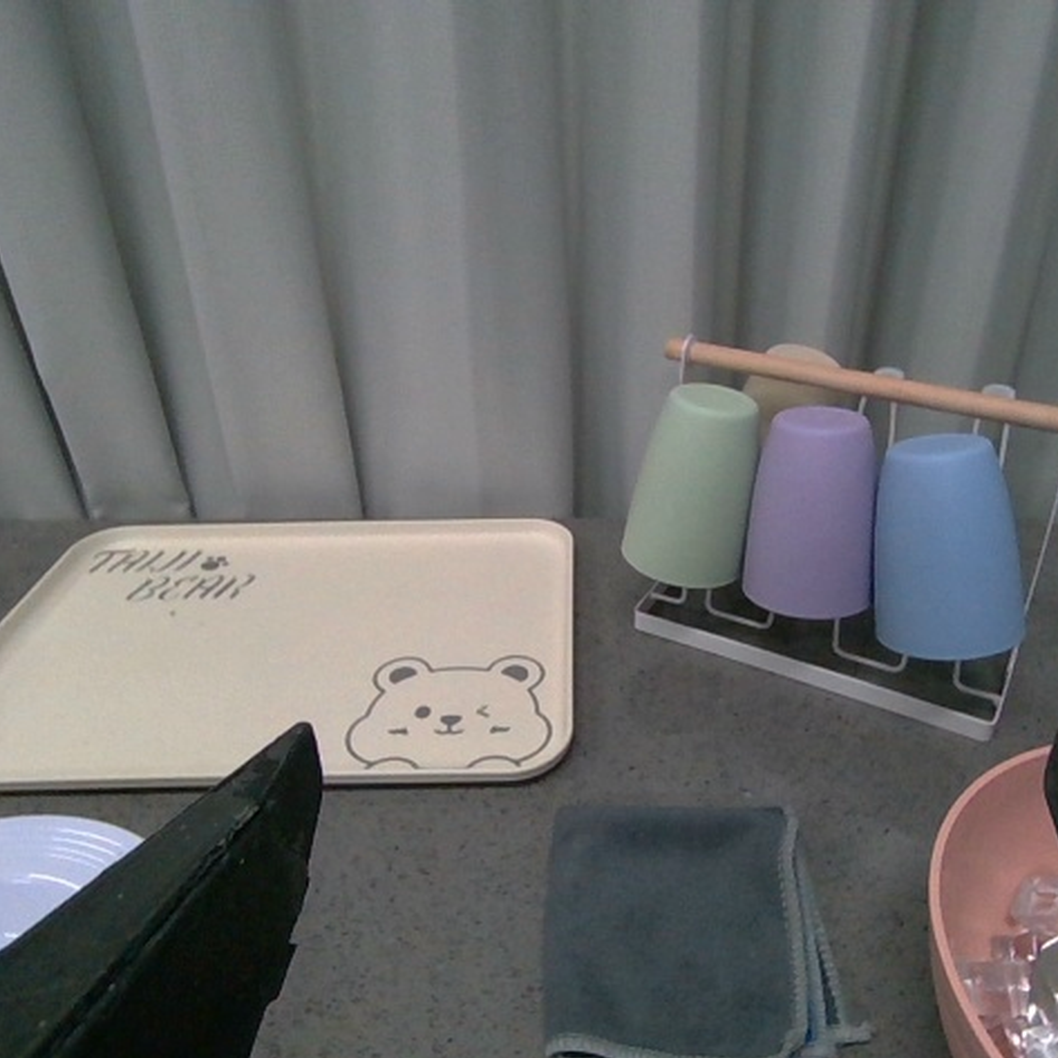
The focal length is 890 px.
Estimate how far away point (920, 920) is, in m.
0.401
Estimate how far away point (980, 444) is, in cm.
45.7
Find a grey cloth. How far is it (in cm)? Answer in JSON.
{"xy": [685, 936], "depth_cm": 38.7}
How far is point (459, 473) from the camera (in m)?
0.716
